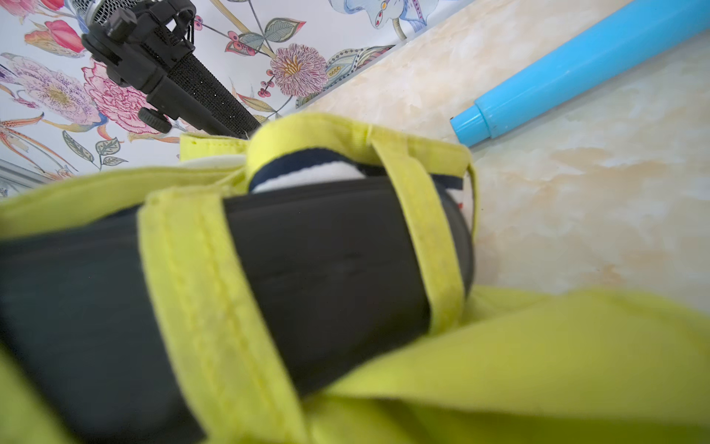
(1) How far off is the point at (x=175, y=46) from whoever took this picture (millimeters)?
Solution: 217mm
(2) How far is the point at (x=443, y=29) to the point at (x=459, y=98) (millimeters)?
Solution: 108mm
(3) If I drew a straight line from the point at (x=482, y=70) to the point at (x=475, y=93), how long would it be (millimeters)?
Solution: 25mm
